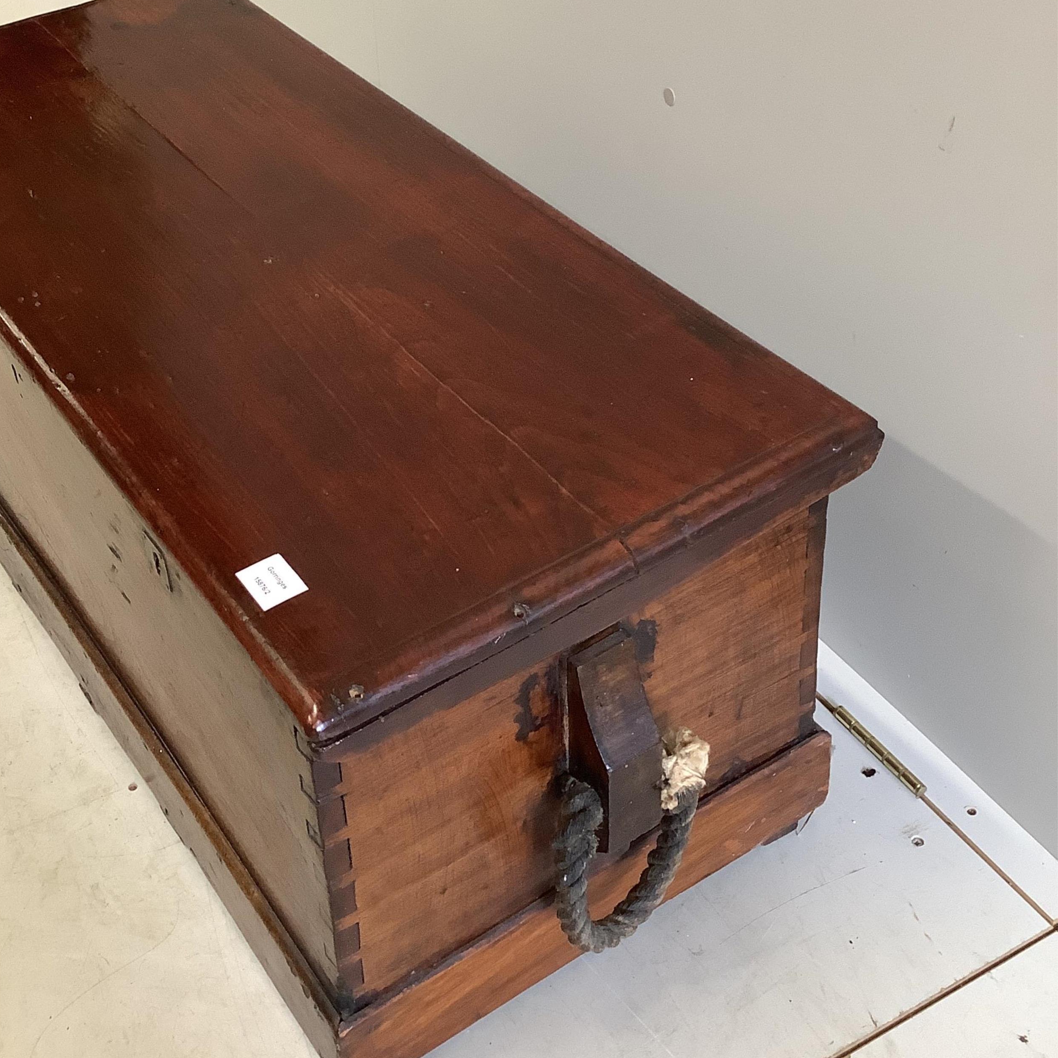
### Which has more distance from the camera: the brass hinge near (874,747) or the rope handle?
the brass hinge

